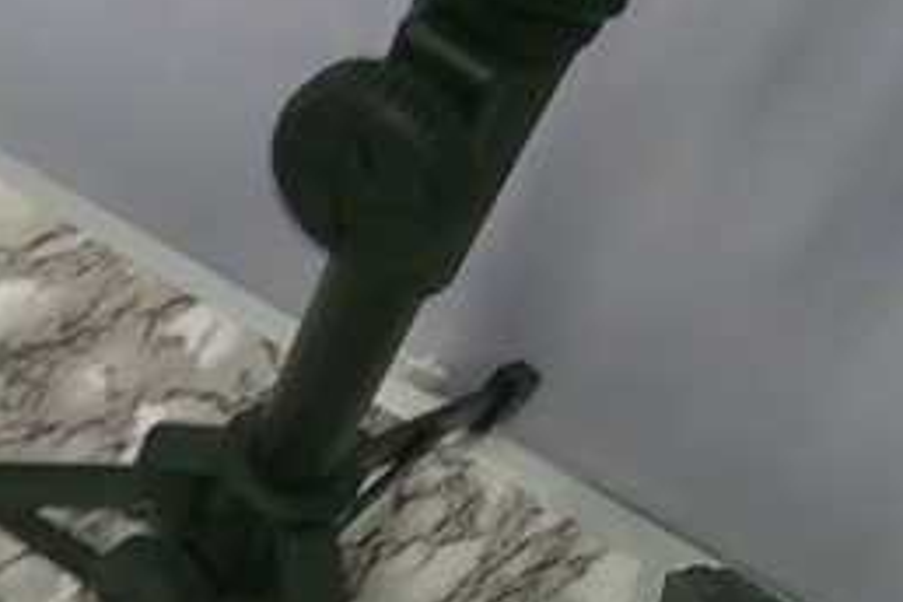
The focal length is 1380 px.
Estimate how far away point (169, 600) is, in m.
0.21
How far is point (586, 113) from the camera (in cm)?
26.9
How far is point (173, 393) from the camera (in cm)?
29.2
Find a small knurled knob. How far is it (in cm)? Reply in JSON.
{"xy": [369, 148], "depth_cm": 13.8}
